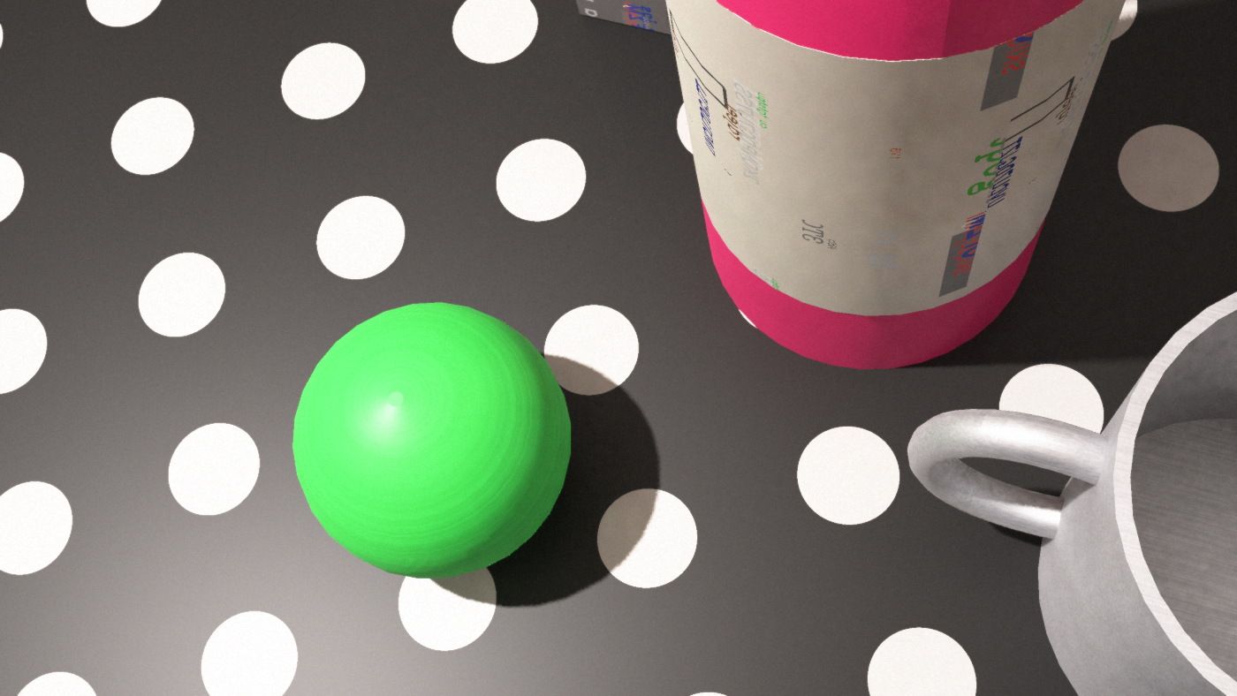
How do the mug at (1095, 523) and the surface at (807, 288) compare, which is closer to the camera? The mug at (1095, 523).
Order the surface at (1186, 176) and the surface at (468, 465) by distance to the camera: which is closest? The surface at (468, 465).
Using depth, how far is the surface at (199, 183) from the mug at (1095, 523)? 10.7 inches.
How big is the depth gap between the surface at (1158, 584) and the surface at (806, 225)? 1.8 inches.
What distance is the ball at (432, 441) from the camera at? 12.2 inches.
